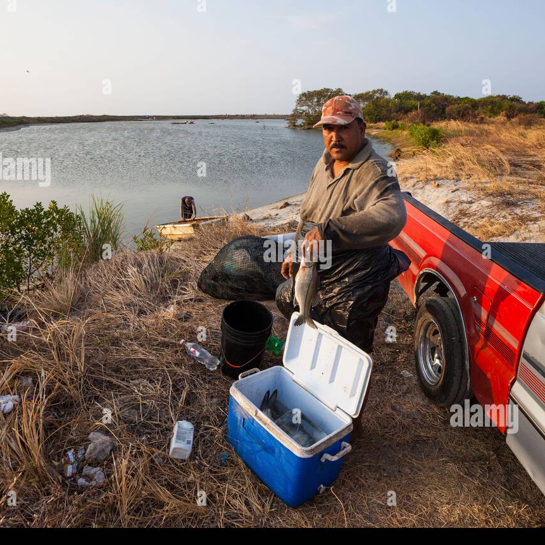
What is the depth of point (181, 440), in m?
2.945
